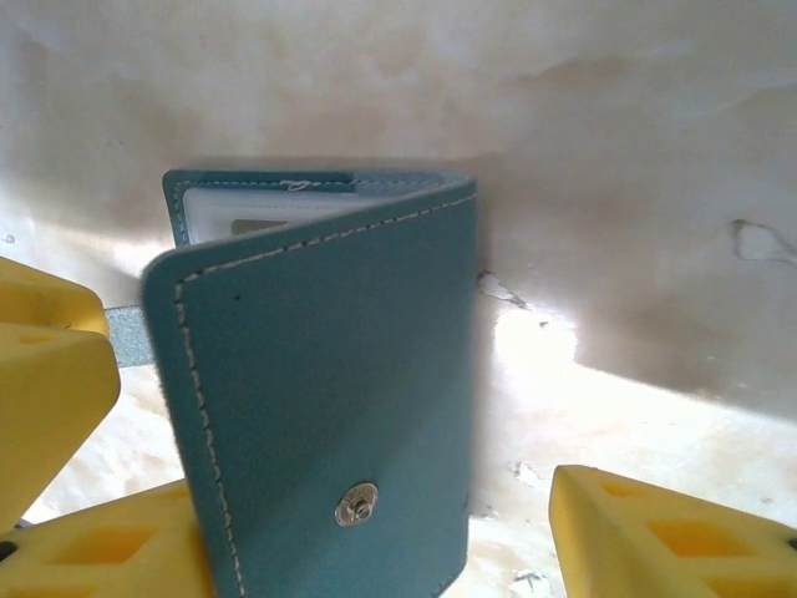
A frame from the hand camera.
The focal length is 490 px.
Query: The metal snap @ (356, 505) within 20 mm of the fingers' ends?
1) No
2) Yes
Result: 2)
